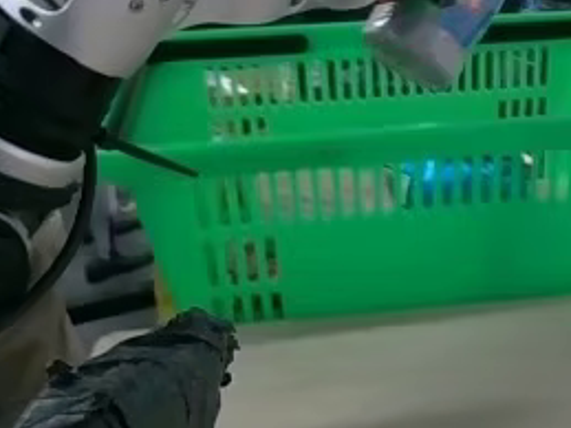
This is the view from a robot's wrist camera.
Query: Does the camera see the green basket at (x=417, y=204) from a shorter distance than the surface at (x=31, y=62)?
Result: No
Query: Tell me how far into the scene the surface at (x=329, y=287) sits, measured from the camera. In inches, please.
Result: 21.7 in
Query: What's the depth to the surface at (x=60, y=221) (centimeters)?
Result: 38.0 cm
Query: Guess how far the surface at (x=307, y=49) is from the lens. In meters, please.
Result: 0.776 m
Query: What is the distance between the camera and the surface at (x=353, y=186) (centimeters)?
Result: 52.4 cm
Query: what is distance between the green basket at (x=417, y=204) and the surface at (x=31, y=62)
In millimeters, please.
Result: 266 mm
